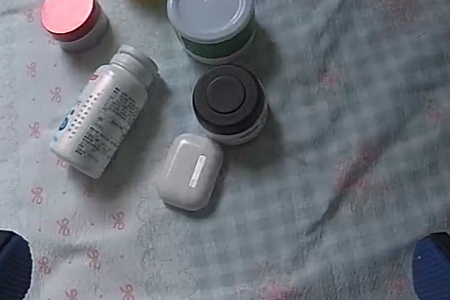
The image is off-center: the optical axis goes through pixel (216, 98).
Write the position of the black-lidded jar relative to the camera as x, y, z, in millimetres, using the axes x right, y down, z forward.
(7, -10, 329)

